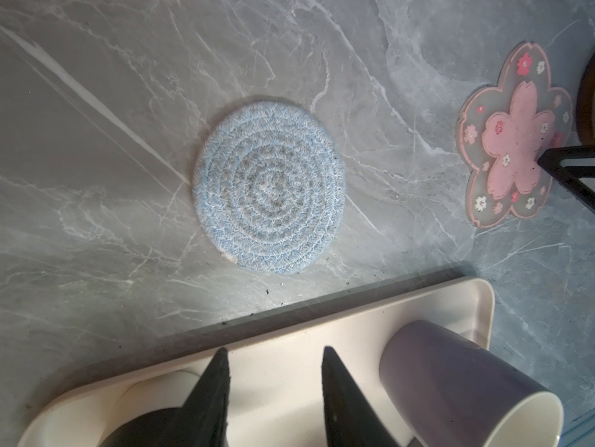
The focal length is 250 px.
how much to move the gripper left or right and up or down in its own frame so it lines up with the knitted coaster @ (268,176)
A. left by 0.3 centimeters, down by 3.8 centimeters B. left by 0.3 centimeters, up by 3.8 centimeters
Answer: B
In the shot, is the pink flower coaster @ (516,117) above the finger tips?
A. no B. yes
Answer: B
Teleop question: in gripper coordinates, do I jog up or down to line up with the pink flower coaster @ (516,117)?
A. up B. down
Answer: A
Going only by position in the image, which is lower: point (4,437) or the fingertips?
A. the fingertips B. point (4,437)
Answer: B
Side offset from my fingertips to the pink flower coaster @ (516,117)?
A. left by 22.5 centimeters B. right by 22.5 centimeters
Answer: B
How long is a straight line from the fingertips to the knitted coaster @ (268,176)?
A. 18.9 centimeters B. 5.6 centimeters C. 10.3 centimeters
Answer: C
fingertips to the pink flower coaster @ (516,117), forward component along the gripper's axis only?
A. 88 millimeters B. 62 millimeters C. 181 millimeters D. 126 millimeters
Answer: C
